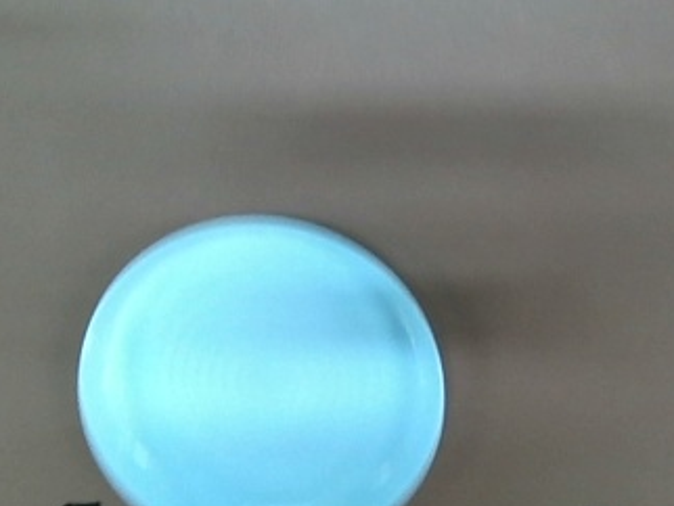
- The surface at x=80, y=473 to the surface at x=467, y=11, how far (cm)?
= 31.3
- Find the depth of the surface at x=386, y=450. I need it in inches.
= 16.8
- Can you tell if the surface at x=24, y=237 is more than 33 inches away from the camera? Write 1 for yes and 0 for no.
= 0
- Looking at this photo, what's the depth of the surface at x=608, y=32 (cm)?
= 36.7
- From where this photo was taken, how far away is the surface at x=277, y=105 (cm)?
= 38.8
